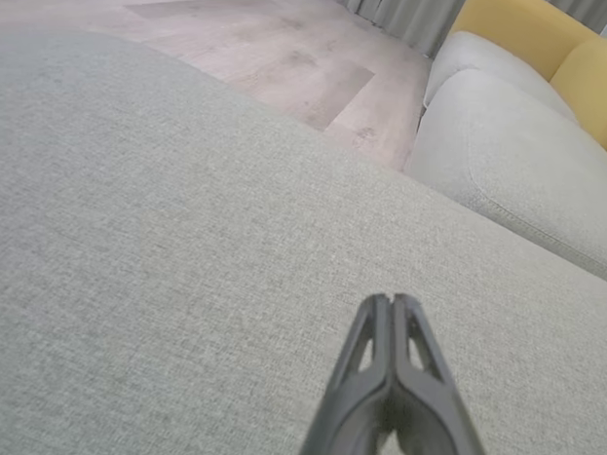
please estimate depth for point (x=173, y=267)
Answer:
0.226 m
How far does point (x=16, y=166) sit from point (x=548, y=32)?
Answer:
2.767 m
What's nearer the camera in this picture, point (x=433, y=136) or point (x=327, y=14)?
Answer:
point (x=433, y=136)
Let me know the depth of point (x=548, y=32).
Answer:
2.404 m
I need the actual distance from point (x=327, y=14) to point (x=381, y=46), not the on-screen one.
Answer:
0.366 m
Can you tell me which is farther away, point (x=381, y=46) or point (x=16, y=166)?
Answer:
point (x=381, y=46)
